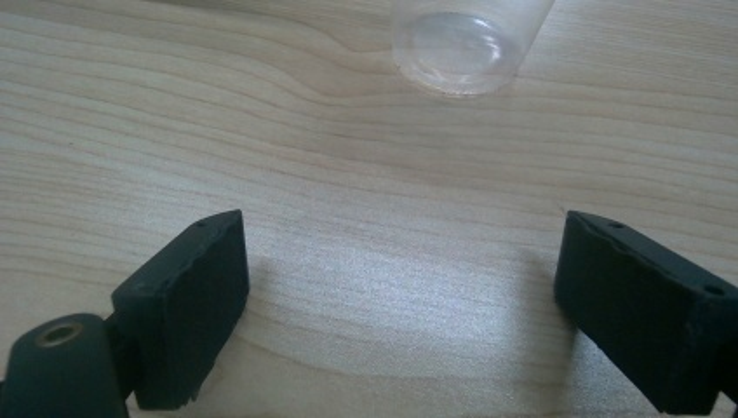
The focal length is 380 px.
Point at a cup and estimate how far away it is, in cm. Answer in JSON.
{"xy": [462, 44], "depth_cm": 13.9}
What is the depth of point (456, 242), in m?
0.11
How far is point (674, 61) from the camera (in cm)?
14.2
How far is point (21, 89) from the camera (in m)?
0.14
